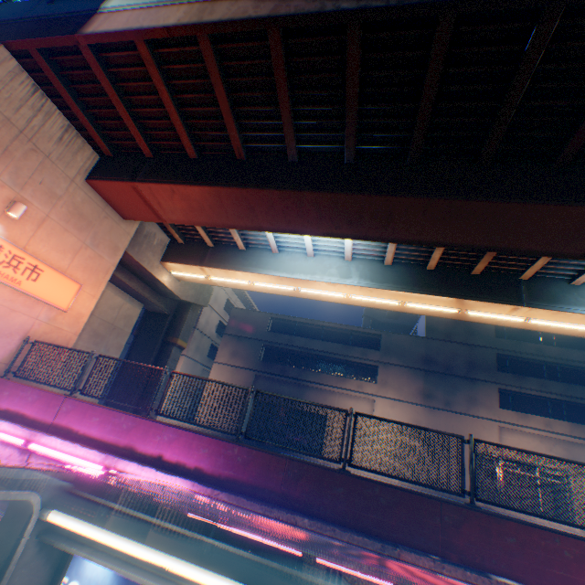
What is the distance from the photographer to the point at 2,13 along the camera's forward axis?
29.9 ft

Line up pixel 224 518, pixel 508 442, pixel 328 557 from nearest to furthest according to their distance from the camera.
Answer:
pixel 328 557 < pixel 224 518 < pixel 508 442

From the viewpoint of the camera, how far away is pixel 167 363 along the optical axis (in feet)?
59.2

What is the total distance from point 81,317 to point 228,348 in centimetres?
1934

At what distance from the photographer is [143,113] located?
939cm

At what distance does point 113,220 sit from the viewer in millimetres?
11758

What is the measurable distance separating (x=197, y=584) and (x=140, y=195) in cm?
1100

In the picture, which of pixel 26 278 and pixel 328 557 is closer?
pixel 328 557

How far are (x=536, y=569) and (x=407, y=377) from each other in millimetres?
21941

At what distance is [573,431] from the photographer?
73.1ft

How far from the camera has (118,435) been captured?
6988mm

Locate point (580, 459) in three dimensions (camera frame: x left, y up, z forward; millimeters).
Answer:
(-21413, -12386, 21719)

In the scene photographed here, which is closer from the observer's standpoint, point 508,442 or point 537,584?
point 537,584

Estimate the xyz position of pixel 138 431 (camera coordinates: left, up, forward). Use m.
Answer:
(3.66, -3.31, 6.95)

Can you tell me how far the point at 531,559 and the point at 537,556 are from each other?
5.0 inches

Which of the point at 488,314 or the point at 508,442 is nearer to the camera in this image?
the point at 488,314

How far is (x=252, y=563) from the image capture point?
238 centimetres

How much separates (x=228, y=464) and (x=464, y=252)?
11097mm

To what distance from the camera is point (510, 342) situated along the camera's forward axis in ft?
84.6

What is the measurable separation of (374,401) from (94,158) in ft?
82.4

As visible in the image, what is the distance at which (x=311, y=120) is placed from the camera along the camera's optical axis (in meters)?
8.19

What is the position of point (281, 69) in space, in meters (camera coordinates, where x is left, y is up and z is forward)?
(0.25, 5.37, 7.03)

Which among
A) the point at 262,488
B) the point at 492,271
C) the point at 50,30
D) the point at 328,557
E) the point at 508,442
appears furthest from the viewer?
the point at 508,442
